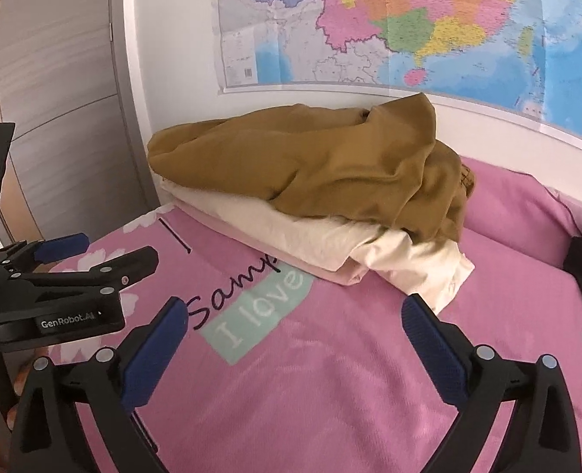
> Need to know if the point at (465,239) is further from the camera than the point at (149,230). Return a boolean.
False
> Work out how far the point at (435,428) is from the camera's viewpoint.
12.4cm
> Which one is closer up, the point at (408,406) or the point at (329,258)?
The point at (408,406)
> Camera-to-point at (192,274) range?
27.2cm
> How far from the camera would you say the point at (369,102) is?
38.9cm
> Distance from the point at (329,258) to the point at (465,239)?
19.1cm
